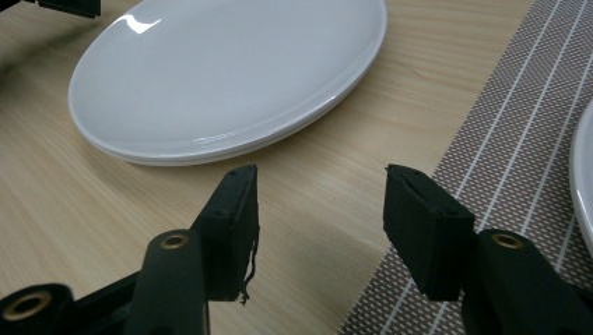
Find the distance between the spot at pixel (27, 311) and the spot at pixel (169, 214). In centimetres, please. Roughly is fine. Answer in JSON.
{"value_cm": 10}
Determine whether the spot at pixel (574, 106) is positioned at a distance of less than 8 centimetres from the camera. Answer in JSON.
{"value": false}
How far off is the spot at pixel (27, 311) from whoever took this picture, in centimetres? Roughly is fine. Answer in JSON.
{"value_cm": 5}
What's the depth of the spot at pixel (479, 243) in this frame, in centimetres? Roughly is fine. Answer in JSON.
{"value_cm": 7}
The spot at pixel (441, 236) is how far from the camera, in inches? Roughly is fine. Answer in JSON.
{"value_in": 3}
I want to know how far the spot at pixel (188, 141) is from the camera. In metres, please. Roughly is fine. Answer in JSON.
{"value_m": 0.16}
